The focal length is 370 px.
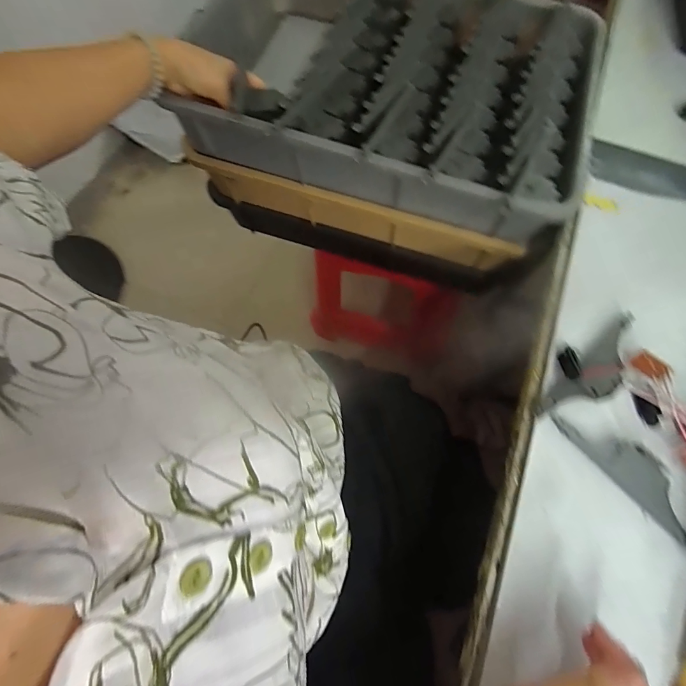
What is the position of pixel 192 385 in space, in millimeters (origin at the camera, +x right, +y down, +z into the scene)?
(-72, 19, 190)

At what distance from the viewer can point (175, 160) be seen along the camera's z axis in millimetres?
1351

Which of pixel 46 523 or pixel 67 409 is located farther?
pixel 67 409

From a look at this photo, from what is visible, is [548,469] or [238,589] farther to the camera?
[548,469]

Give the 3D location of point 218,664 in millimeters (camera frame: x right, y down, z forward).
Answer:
(-49, 128, 170)

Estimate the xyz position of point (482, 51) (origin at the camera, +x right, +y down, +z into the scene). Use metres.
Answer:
(0.184, -0.382, 0.431)

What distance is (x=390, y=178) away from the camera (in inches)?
15.75

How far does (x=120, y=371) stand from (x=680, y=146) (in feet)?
2.360

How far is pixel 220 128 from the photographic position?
0.430 m

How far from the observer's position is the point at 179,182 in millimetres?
1519

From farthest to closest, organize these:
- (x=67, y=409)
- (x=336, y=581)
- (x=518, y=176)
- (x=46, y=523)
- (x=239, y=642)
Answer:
(x=518, y=176), (x=336, y=581), (x=239, y=642), (x=67, y=409), (x=46, y=523)

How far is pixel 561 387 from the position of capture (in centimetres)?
32.2

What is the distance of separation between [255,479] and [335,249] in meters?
0.517

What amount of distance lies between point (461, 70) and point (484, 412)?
972 mm

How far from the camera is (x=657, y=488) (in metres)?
0.291

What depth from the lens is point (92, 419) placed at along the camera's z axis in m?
0.157

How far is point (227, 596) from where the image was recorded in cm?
17.4

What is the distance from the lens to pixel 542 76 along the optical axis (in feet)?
1.344

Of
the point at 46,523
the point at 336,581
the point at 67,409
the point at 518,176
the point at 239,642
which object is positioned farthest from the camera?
the point at 518,176

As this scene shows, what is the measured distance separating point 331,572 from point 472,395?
0.992 m

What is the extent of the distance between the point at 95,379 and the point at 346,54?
460 millimetres

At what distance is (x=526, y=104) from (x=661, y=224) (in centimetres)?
23.4
